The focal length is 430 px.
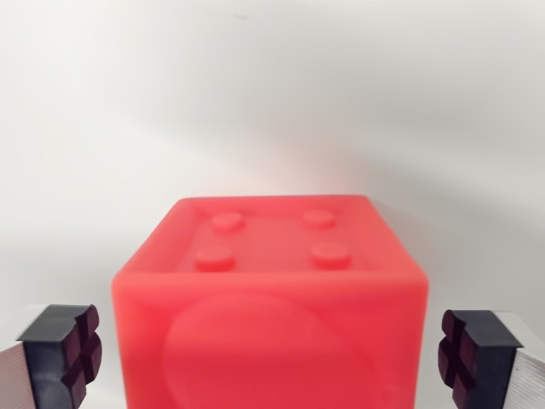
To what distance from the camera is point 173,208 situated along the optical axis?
0.356ft

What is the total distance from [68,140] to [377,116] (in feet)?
0.270

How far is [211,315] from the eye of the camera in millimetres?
74

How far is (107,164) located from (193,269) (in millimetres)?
55

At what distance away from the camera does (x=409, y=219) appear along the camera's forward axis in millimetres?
122

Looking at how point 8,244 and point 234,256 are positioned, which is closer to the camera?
point 234,256

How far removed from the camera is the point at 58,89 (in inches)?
4.41

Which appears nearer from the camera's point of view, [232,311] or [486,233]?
[232,311]

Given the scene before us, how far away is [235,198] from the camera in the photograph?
0.386 ft

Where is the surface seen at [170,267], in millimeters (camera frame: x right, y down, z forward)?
(-20, 11, 78)

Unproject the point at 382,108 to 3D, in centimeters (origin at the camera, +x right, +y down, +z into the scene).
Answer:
(2.7, -2.5, 11.3)

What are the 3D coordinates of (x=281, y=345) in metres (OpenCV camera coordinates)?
(0.000, 0.025, 0.076)

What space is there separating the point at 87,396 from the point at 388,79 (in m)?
0.133

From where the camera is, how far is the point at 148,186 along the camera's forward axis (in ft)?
0.392

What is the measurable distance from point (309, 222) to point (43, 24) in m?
0.082

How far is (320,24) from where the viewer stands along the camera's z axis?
107mm

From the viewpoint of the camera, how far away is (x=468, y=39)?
0.108 metres

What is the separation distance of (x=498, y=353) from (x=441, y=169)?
0.050 meters

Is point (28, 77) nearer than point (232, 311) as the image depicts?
No

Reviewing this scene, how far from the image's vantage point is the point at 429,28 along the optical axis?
0.108 metres

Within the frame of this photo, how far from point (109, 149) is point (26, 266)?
4.4 cm
